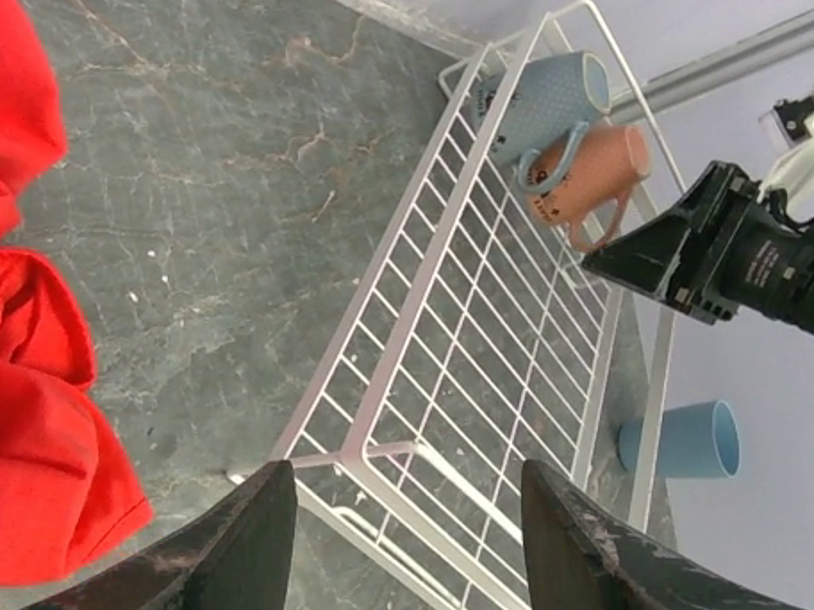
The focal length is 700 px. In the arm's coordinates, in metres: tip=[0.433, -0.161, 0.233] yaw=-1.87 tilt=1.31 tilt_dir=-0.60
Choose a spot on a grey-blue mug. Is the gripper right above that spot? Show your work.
Grey-blue mug: at (557, 95)
Going straight down, the gripper lands at: (66, 523)
Gap right in the picture ≈ 0.265 m
Gap up in the picture ≈ 0.310 m
Picture right, in the arm's axes = (cos(yaw), sin(yaw)) = (cos(-1.87), sin(-1.87)) = (-0.295, -0.956)
Picture up, in the arm's axes = (-sin(yaw), cos(yaw)) = (0.956, -0.295)
Move = gap right * picture right + gap up * picture up = 0.265 * (-0.295, -0.956) + 0.310 * (0.956, -0.295) = (0.218, -0.345) m
Target = tip + move = (0.433, -0.161) + (0.218, -0.345) = (0.651, -0.506) m
Distance to move = sqrt(0.218^2 + (-0.345)^2) = 0.408 m
Lined up (within 0.02 m)? 0.408 >= 0.02, so no
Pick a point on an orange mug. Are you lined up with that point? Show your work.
Orange mug: at (593, 168)
Going straight down, the gripper lands at: (66, 523)
Gap right in the picture ≈ 0.326 m
Gap up in the picture ≈ 0.283 m
Picture right, in the arm's axes = (cos(yaw), sin(yaw)) = (cos(-1.87), sin(-1.87)) = (-0.295, -0.956)
Picture up, in the arm's axes = (-sin(yaw), cos(yaw)) = (0.956, -0.295)
Move = gap right * picture right + gap up * picture up = 0.326 * (-0.295, -0.956) + 0.283 * (0.956, -0.295) = (0.174, -0.395) m
Target = tip + move = (0.433, -0.161) + (0.174, -0.395) = (0.607, -0.556) m
Distance to move = sqrt(0.174^2 + (-0.395)^2) = 0.432 m
Lined up (within 0.02 m)? 0.432 >= 0.02, so no
